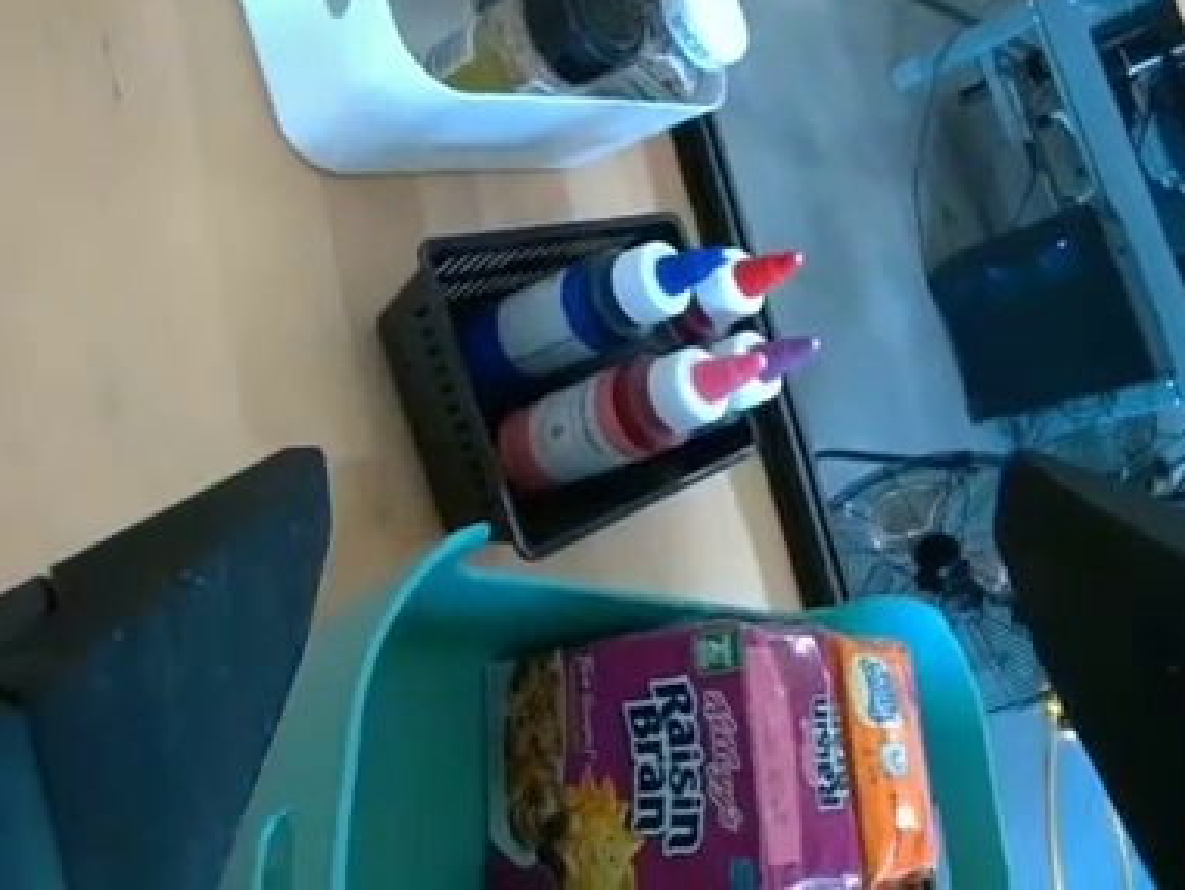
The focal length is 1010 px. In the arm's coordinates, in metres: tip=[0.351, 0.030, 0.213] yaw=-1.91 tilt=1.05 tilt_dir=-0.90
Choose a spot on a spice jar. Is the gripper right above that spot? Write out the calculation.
Spice jar: at (561, 32)
Where the gripper would land: (14, 688)
Offset right in the image ≈ 0.100 m
Offset up in the image ≈ 0.219 m
Image right, in the arm's axes = (cos(yaw), sin(yaw)) = (cos(-1.91), sin(-1.91)) = (-0.333, -0.943)
Image up, in the arm's axes = (-sin(yaw), cos(yaw)) = (0.943, -0.333)
Move = offset right × image right + offset up × image up = 0.100 × (-0.333, -0.943) + 0.219 × (0.943, -0.333) = (0.173, -0.167) m
Goal = tip + move = (0.351, 0.030) + (0.173, -0.167) = (0.524, -0.137) m
Distance to move = √(0.173² + (-0.167)²) = 0.240 m
Lined up (within 0.02 m)? 0.240 ≥ 0.02, so no
